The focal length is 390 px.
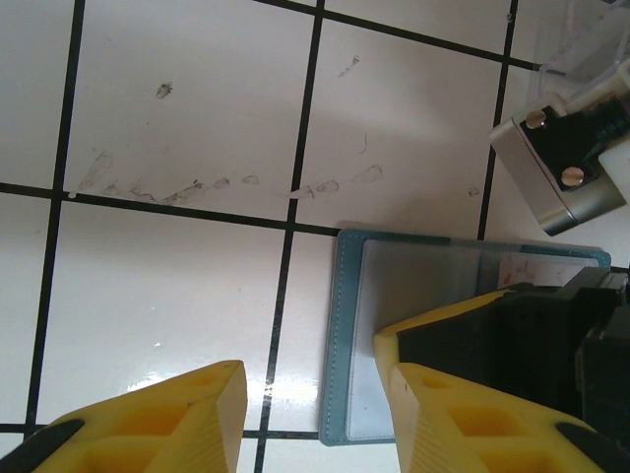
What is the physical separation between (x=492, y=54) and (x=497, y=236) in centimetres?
9.4

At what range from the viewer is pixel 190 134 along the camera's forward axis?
0.562ft

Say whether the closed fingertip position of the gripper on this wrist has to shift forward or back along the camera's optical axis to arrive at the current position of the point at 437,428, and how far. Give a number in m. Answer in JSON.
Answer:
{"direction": "back", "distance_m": 0.032}

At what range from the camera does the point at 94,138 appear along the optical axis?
0.537 feet

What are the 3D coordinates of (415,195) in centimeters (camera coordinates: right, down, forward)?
(5.1, -2.2, 19.4)

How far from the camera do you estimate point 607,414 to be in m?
0.084

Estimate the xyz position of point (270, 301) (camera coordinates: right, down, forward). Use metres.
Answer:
(-0.020, 0.029, 0.182)

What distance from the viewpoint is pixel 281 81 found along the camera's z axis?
178 millimetres

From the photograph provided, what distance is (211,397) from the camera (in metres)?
0.072

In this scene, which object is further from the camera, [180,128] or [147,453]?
[180,128]

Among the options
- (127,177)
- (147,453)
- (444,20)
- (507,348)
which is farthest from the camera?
(444,20)

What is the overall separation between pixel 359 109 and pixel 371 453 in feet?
0.561

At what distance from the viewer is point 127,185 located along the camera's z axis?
0.167 metres

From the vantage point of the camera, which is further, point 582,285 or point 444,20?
point 444,20

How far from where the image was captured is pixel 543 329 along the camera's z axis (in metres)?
0.117

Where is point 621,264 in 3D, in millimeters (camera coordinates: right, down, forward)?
(177, 15, 221)

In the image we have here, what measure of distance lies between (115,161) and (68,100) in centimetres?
3.1

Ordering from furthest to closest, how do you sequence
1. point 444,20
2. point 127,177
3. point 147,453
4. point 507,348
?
point 444,20 → point 127,177 → point 507,348 → point 147,453

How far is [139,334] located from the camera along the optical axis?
17.2 cm

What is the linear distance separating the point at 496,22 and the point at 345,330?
6.87 inches

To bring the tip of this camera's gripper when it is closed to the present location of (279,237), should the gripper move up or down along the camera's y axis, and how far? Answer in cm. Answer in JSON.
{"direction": "up", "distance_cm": 3.5}

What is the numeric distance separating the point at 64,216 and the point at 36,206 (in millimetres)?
11

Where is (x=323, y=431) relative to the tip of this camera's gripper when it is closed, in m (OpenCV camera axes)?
(0.004, 0.060, 0.096)

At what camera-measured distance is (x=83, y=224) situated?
165 mm

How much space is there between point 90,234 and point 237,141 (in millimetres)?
75

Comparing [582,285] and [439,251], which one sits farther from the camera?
[439,251]

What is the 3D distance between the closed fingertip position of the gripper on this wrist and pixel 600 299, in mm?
95
